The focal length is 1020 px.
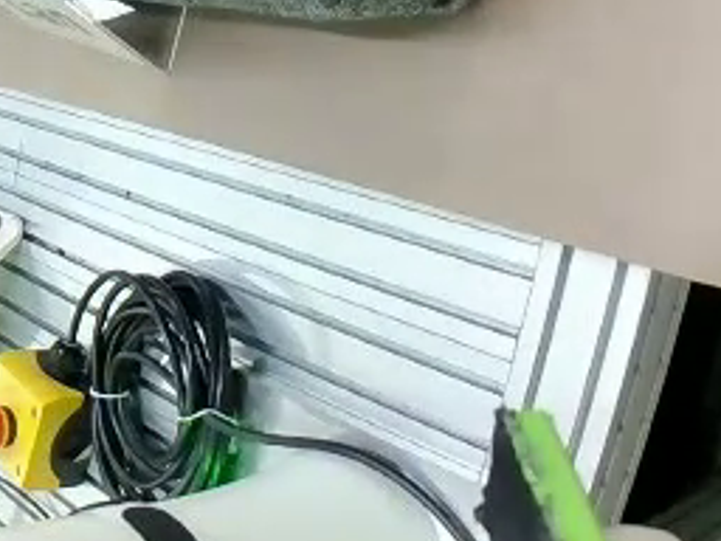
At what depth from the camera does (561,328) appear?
19.33 inches

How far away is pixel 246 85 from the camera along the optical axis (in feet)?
1.444

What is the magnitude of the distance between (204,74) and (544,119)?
179mm

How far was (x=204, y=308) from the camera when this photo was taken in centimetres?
62.6

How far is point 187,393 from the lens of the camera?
1.998 feet

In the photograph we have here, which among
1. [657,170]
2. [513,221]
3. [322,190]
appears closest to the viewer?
[657,170]

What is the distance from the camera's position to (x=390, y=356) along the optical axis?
0.554 m

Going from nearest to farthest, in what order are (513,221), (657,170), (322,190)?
(657,170)
(513,221)
(322,190)

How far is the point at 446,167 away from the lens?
375 millimetres

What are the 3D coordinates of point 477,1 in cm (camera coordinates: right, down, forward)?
(4.5, -9.8, 36.5)

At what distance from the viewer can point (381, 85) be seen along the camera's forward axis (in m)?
0.393

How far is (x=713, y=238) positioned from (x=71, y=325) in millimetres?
538

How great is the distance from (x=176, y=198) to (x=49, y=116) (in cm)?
17.1

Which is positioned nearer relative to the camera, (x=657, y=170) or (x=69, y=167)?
(x=657, y=170)

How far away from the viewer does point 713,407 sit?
1106 millimetres

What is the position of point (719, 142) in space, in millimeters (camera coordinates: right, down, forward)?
(116, -38, 310)

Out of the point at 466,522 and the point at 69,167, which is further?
the point at 69,167

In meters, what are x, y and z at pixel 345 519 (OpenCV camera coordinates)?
(-0.005, 0.122, 0.487)

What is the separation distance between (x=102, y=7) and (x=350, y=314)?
220 millimetres

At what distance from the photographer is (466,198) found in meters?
0.369

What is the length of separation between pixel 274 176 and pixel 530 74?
0.928 feet

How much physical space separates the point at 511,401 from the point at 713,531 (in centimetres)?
61.2
